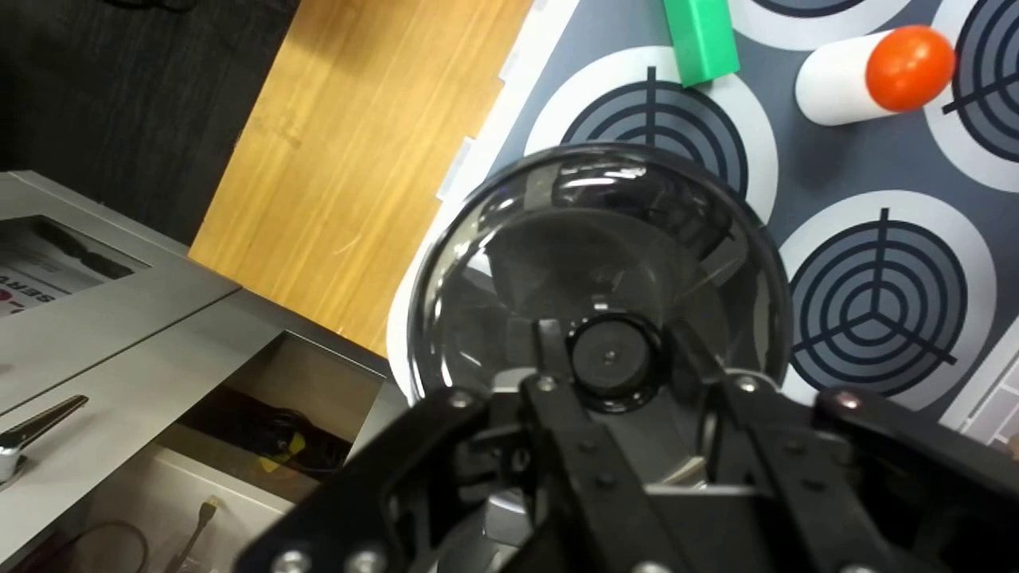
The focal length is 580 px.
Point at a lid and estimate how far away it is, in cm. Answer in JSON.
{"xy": [603, 251], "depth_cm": 17.6}
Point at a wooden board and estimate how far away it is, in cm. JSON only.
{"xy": [384, 84], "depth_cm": 76.5}
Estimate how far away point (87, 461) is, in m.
0.543
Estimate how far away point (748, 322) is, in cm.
18.1
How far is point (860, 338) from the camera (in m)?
0.283
